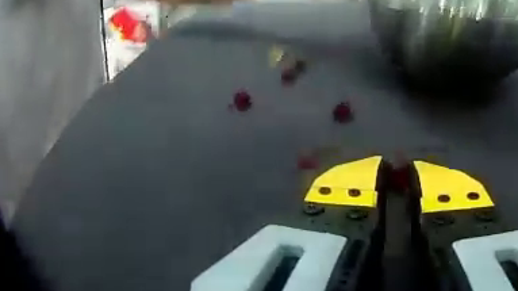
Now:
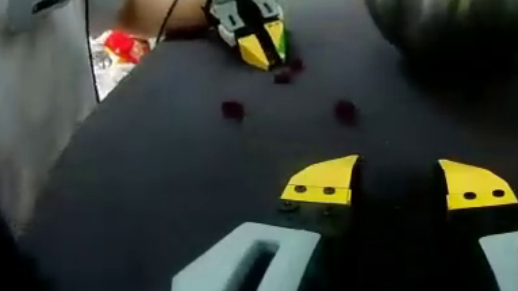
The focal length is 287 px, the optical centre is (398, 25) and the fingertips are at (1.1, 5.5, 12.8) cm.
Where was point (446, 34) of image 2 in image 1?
[441, 49]
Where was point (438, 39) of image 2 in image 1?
[433, 54]
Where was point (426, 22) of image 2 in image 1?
[423, 36]
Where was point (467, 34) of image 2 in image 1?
[459, 52]
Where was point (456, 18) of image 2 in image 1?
[451, 35]
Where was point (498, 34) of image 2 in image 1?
[488, 54]
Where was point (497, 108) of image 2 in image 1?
[480, 123]
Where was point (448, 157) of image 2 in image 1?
[424, 159]
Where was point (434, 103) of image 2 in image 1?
[425, 113]
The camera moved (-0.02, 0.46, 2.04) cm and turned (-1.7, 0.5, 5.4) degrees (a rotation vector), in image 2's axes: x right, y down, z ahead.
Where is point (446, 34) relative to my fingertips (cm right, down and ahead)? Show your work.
In image 1: (441, 49)
Lens distortion: small
With the camera's turn undone = (441, 49) rotated by (1.7, -0.5, -5.4) degrees = (440, 36)
Disparity in x = 440 - 446 = -6 px, too small to triangulate
Depth ≈ 20.0 cm
Right of the camera = (x - centre x) · depth / focal length = (446 - 398) · 20.0 / 287 = 3.3 cm
Down from the camera = (y - centre y) · depth / focal length = (34 - 25) · 20.0 / 287 = 0.6 cm
Offset = (right, down, depth) - fingertips = (3.3, 0.6, 20.0) - (1.1, 5.5, 12.8) = (2.2, -4.9, 7.2) cm
Between the fingers? no
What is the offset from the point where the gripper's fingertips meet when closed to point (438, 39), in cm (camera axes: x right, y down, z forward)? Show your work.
In image 1: (433, 54)
Lens distortion: small
With the camera's turn undone = (433, 54) rotated by (1.7, -0.5, -5.4) degrees = (433, 42)
Disparity in x = 433 - 438 = -5 px, too small to triangulate
Depth ≈ 20.6 cm
Right of the camera = (x - centre x) · depth / focal length = (438 - 398) · 20.6 / 287 = 2.9 cm
Down from the camera = (y - centre y) · depth / focal length = (39 - 25) · 20.6 / 287 = 1.0 cm
Offset = (right, down, depth) - fingertips = (2.9, 1.0, 20.6) - (1.1, 5.5, 12.8) = (1.8, -4.5, 7.8) cm
Between the fingers? no
